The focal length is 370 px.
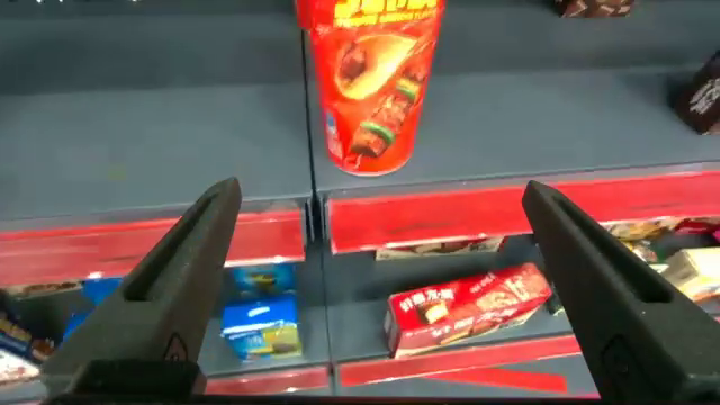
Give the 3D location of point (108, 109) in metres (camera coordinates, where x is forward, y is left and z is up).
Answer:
(0.304, 0.207, 0.077)

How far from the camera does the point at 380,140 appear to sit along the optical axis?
9.17 inches

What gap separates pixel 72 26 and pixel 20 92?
0.118m

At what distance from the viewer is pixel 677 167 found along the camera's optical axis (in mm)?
266

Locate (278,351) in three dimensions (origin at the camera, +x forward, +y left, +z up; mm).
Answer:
(514, 111, -210)

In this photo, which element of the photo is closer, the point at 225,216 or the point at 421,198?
the point at 225,216

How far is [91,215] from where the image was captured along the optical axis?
0.778 ft

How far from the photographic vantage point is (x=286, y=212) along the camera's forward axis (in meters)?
0.245

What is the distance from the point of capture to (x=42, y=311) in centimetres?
55.9

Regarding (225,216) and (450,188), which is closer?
(225,216)

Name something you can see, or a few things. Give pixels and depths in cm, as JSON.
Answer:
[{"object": "red chip can", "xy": [372, 90], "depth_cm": 20.9}]

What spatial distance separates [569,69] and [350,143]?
243 millimetres

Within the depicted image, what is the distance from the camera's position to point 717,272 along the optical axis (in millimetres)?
480

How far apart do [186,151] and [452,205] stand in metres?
0.198

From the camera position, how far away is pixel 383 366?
55.3 cm

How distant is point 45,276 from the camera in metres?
0.244

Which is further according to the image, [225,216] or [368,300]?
[368,300]

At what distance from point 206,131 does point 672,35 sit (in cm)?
47.5
